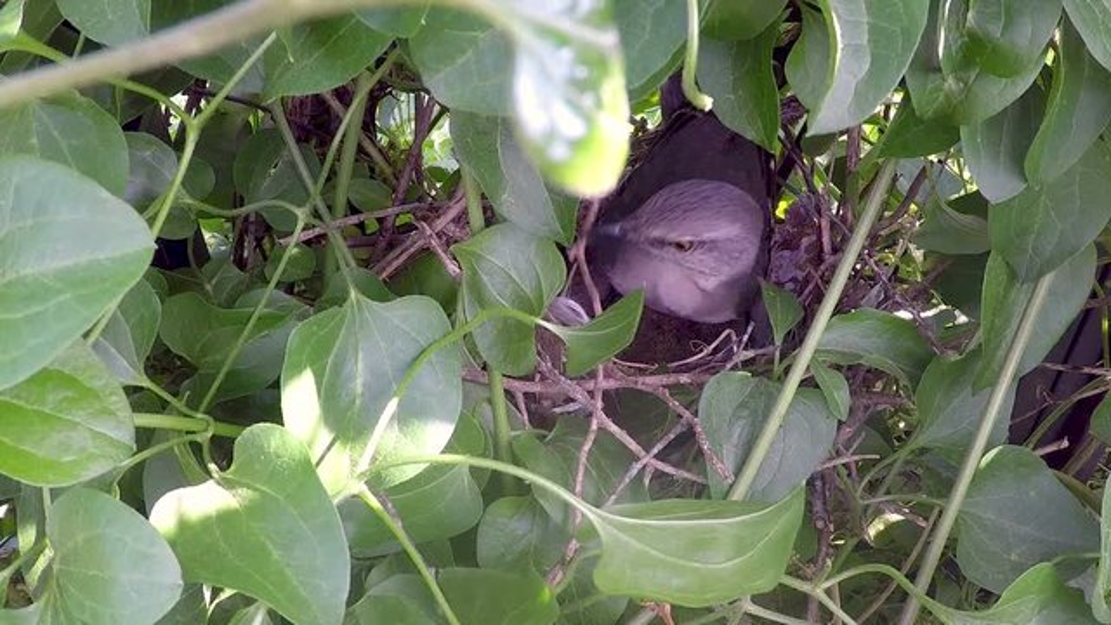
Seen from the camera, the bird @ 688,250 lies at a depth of 560 millimeters.
